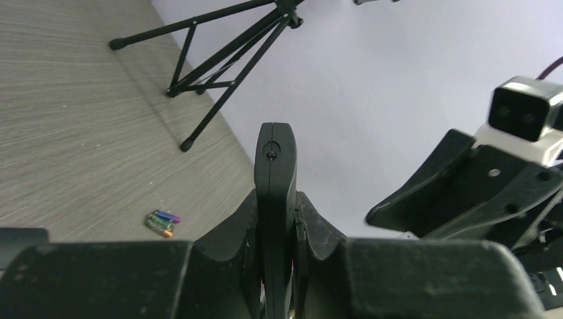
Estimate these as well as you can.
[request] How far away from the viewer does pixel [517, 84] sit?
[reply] About 22.4 cm from the camera.
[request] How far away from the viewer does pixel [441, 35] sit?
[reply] About 66.8 cm from the camera.
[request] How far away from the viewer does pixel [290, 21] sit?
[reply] About 50.6 cm from the camera.
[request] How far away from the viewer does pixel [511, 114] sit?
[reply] About 22.8 cm from the camera.
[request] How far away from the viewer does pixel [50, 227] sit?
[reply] About 29.6 cm from the camera.
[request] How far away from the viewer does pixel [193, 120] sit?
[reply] About 64.4 cm from the camera.
